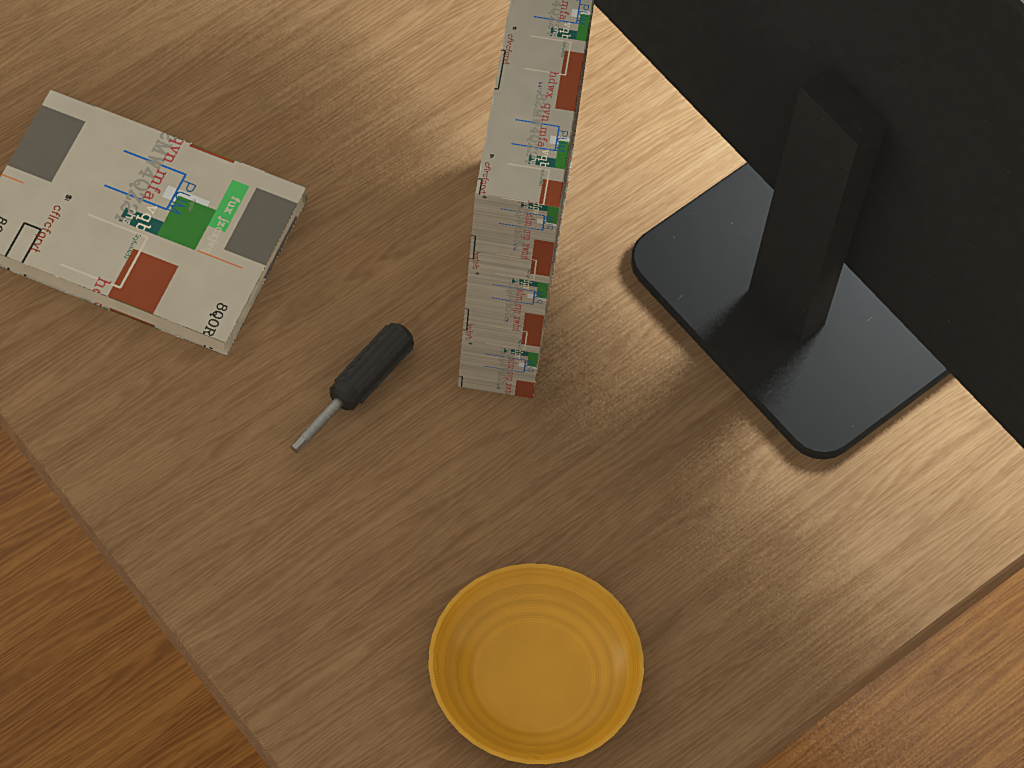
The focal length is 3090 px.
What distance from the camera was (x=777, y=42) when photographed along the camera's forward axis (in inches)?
80.27

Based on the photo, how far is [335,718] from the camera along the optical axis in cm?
207.1

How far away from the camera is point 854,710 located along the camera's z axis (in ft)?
9.561

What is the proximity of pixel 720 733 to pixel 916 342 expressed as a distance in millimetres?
333

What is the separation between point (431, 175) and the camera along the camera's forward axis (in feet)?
7.445

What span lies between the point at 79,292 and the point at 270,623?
0.944 ft

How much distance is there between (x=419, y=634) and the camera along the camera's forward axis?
6.897ft

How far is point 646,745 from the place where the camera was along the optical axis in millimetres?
2075

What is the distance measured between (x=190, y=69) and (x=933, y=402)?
60.1 cm

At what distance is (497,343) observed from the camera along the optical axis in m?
2.124

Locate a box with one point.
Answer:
(522, 193)

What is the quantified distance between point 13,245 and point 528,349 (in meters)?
0.381

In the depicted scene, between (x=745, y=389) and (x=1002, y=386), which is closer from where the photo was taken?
(x=1002, y=386)

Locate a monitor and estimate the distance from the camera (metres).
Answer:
[857, 186], 2.034 metres

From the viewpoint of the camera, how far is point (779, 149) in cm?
212.4

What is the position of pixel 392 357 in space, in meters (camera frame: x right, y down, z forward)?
(-0.084, -0.019, 2.175)

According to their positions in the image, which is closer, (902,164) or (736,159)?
(902,164)

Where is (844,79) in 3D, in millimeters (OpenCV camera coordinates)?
(214, -196, 1994)
